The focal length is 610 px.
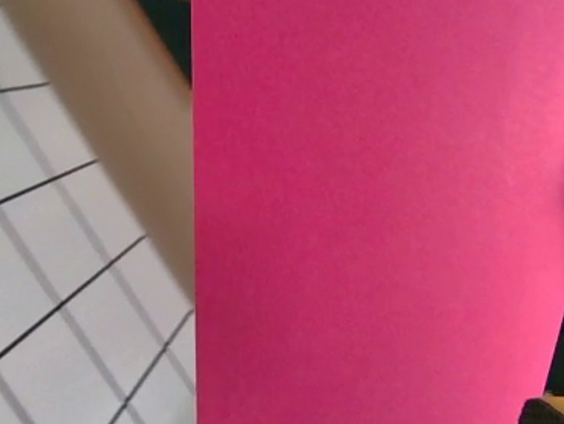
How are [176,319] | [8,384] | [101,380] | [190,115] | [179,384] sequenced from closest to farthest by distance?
[8,384] < [101,380] < [179,384] < [176,319] < [190,115]

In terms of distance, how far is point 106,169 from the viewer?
0.675m

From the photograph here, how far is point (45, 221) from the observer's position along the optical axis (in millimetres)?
526

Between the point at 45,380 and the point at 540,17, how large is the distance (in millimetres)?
418

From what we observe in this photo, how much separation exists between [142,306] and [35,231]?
14.1 centimetres

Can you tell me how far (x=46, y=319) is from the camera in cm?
46.8

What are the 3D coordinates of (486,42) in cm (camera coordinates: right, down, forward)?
(4.1, -3.4, 12.6)

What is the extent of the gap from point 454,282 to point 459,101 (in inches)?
1.66

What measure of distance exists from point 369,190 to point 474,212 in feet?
0.083

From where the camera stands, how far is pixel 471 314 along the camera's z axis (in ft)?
0.491

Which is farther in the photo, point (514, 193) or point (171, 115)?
point (171, 115)

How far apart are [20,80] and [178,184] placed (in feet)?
0.746

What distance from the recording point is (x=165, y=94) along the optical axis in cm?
72.1

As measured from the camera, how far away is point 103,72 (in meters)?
0.721

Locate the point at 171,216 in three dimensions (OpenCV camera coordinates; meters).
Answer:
(-0.140, 0.006, 0.757)

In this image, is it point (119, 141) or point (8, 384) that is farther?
point (119, 141)

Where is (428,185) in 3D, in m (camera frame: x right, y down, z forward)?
(0.031, -0.006, 0.135)

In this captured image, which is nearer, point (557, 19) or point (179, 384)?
point (557, 19)

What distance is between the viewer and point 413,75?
0.126 meters

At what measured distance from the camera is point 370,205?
0.134m

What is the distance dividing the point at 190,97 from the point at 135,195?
135mm

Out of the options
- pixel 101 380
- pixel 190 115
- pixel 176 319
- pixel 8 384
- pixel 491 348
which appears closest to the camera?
pixel 491 348

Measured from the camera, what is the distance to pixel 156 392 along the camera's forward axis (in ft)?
1.806
